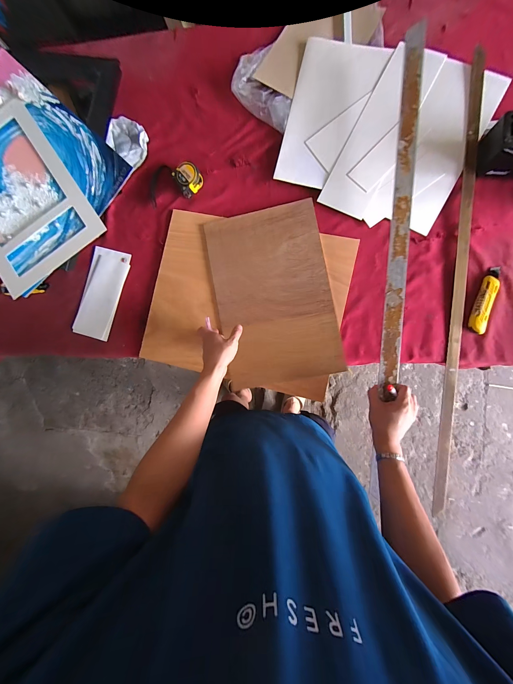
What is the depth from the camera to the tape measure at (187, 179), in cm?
64.5
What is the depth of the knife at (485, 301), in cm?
56.1
